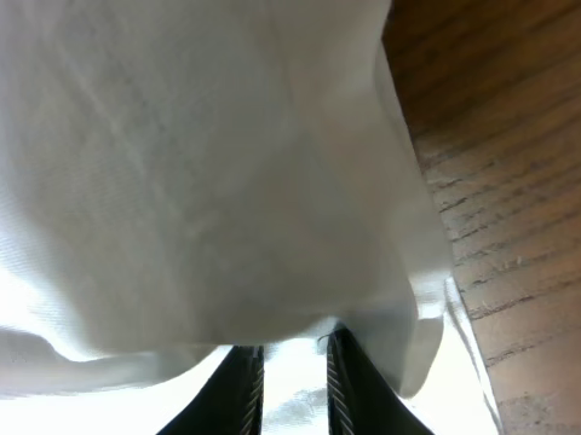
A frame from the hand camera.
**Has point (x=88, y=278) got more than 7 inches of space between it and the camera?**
No

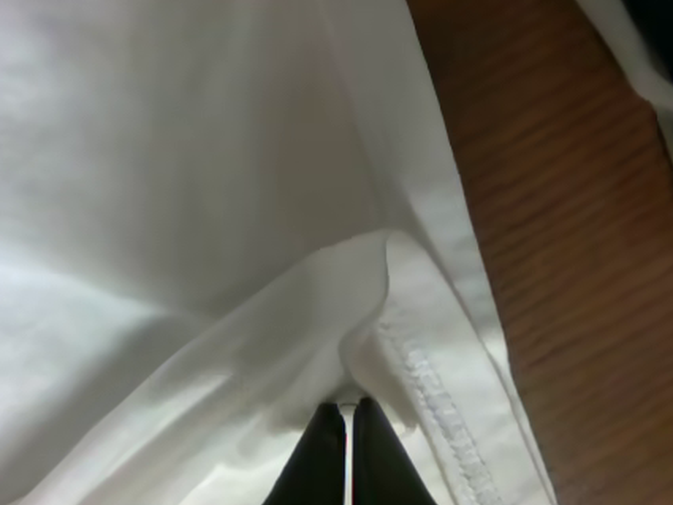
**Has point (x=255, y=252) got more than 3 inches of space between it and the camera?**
Yes

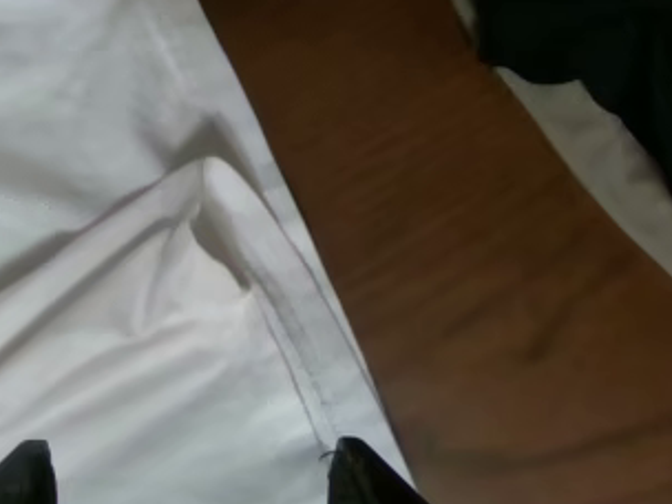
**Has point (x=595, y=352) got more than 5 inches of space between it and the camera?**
Yes

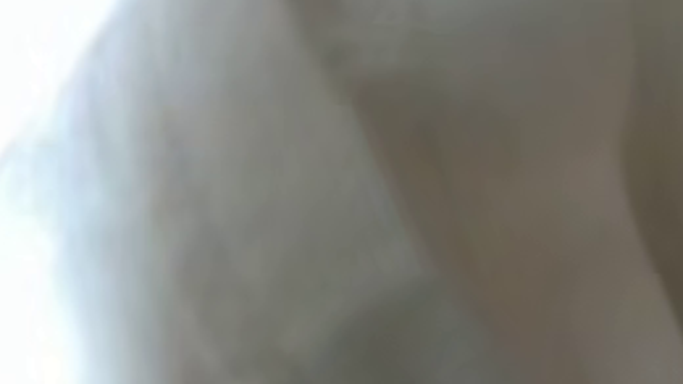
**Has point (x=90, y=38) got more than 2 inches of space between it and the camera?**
Yes

